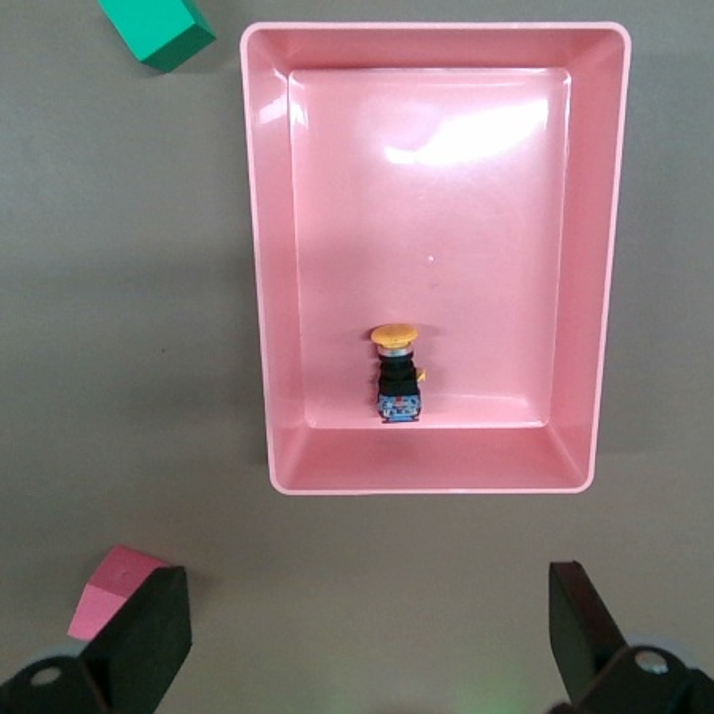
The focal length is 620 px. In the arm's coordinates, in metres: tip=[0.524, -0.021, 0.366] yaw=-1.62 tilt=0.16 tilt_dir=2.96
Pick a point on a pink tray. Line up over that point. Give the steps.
Pink tray: pixel (435, 164)
Spot straight below the gripper: (400, 303)
Gap right in the picture ≈ 0.028 m
Gap up in the picture ≈ 0.113 m
Picture right, in the arm's axes = (cos(yaw), sin(yaw)) = (cos(-1.62), sin(-1.62)) = (-0.049, -0.999)
Picture up, in the arm's axes = (-sin(yaw), cos(yaw)) = (0.999, -0.049)
Move = gap right × picture right + gap up × picture up = 0.028 × (-0.049, -0.999) + 0.113 × (0.999, -0.049) = (0.112, -0.034) m
Goal = tip + move = (0.524, -0.021) + (0.112, -0.034) = (0.636, -0.055) m
Length of the move = √(0.112² + (-0.034)²) = 0.117 m
Lined up to begin with (within 0.02 m)? 0.117 ≥ 0.02, so no
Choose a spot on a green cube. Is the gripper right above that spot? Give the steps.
Green cube: pixel (149, 7)
Spot straight below the gripper: (400, 303)
Gap right in the picture ≈ -0.167 m
Gap up in the picture ≈ 0.217 m
Picture right, in the arm's axes = (cos(yaw), sin(yaw)) = (cos(-1.62), sin(-1.62)) = (-0.049, -0.999)
Picture up, in the arm's axes = (-sin(yaw), cos(yaw)) = (0.999, -0.049)
Move = gap right × picture right + gap up × picture up = -0.167 × (-0.049, -0.999) + 0.217 × (0.999, -0.049) = (0.225, 0.156) m
Goal = tip + move = (0.524, -0.021) + (0.225, 0.156) = (0.749, 0.135) m
Length of the move = √(0.225² + 0.156²) = 0.274 m
Lined up (within 0.02 m)? 0.274 ≥ 0.02, so no
